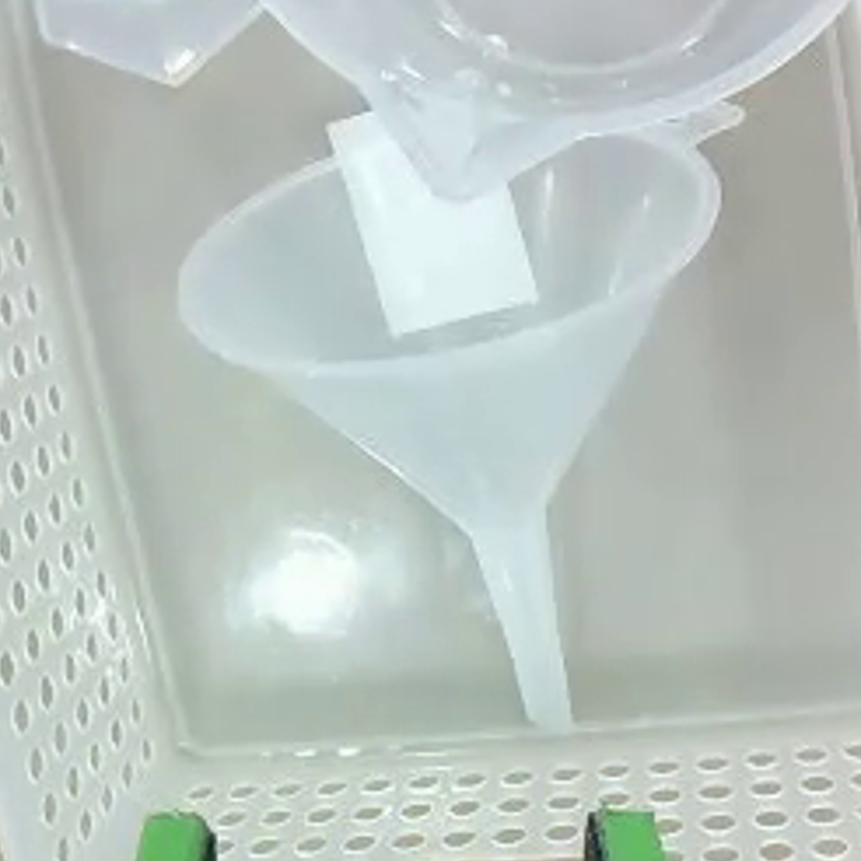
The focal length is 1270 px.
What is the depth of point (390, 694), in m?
0.32
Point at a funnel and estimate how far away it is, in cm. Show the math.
Pixel: (281, 302)
Edges: (178, 313), (589, 432)
Apparent size = √((589 - 178)² + (432 - 313)²) = 428 px
Physical size ≈ 10.1 cm
Distance = focal length × physical size / apparent size = 1270 × 10.1 / 428 = 30.0 cm
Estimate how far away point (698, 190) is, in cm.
26.3
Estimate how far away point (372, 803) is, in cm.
30.8
